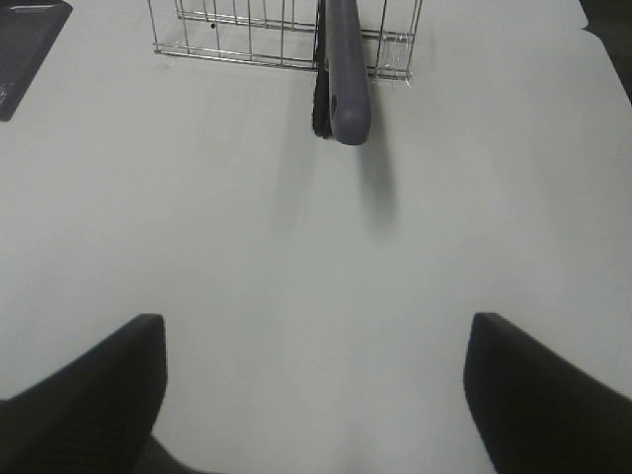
whats closer to the camera the point at <218, 311> or the point at <617, 197>
I'd say the point at <218, 311>.
Camera-to-point at <628, 286> range, in cm?
Looks like 40.4 centimetres.
Which is farther out, the point at <142, 400> or the point at <412, 435>?
The point at <412, 435>, by depth.
How far away does the point at <53, 444> sit from the point where this was shot, in cm?
Its depth is about 7.1 centimetres.
What's the z-distance of the point at <331, 87> from the camera, in cm?
Maybe 34.1 centimetres.
